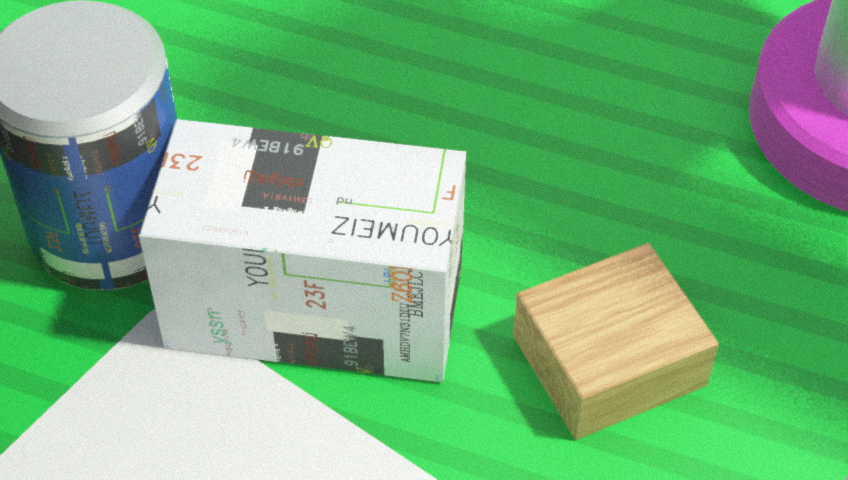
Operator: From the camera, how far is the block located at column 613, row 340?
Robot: 64.3 cm
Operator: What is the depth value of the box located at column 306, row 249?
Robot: 61.0 cm
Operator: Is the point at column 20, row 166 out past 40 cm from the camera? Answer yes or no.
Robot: yes
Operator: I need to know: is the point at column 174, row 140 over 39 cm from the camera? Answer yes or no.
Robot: yes
